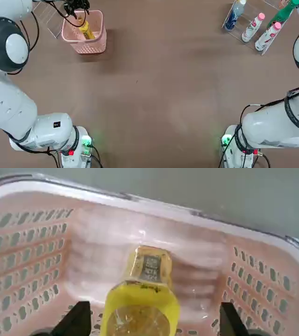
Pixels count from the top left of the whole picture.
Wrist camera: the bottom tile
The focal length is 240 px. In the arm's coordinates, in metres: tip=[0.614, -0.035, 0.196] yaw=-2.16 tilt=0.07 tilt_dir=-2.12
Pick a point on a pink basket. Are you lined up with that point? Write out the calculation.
Pink basket: at (264, 281)
Where the gripper would land: (156, 287)
Gap right in the picture ≈ 0.116 m
Gap up in the picture ≈ -0.017 m (measured in the arm's xy plane; from this camera angle, the point appears above the landing spot)
Picture right, in the arm's axes = (cos(yaw), sin(yaw)) = (cos(-2.16), sin(-2.16)) = (-0.556, -0.831)
Picture up, in the arm's axes = (-sin(yaw), cos(yaw)) = (0.831, -0.556)
Move = gap right · picture right + gap up · picture up = 0.116 · (-0.556, -0.831) + (-0.017) · (0.831, -0.556) = (-0.079, -0.087) m
Target = tip + move = (0.614, -0.035) + (-0.079, -0.087) = (0.535, -0.122) m
Distance to move = √((-0.079)² + (-0.087)²) = 0.118 m
Lined up (within 0.02 m)? 0.118 ≥ 0.02, so no
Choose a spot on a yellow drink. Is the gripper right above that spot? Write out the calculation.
Yellow drink: at (138, 314)
Where the gripper would land: (156, 287)
Gap right in the picture ≈ -0.012 m
Gap up in the picture ≈ -0.008 m
Picture right, in the arm's axes = (cos(yaw), sin(yaw)) = (cos(-2.16), sin(-2.16)) = (-0.556, -0.831)
Picture up, in the arm's axes = (-sin(yaw), cos(yaw)) = (0.831, -0.556)
Move = gap right · picture right + gap up · picture up = -0.012 · (-0.556, -0.831) + (-0.008) · (0.831, -0.556) = (0.000, 0.014) m
Target = tip + move = (0.614, -0.035) + (0.000, 0.014) = (0.614, -0.021) m
Distance to move = √(0.000² + 0.014²) = 0.014 m
Lined up (within 0.02 m)? 0.014 < 0.02, so yes
